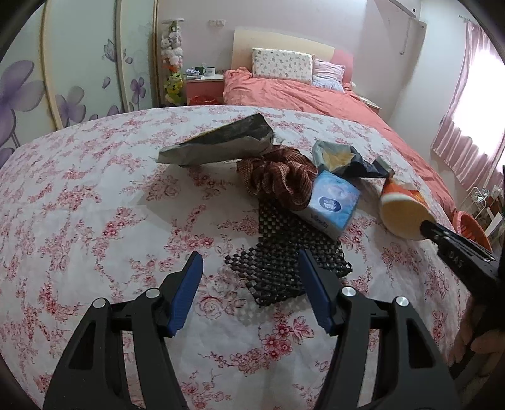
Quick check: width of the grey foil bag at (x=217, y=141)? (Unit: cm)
3.2 cm or so.
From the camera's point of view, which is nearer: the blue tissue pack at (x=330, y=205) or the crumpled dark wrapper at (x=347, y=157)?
The blue tissue pack, by the look of it.
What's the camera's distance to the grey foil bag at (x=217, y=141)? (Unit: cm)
That's 16.1 cm.
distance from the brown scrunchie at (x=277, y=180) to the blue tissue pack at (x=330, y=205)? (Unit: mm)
Around 59 mm, point to point.
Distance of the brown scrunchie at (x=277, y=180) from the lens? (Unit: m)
Somewhere near 0.157 m.
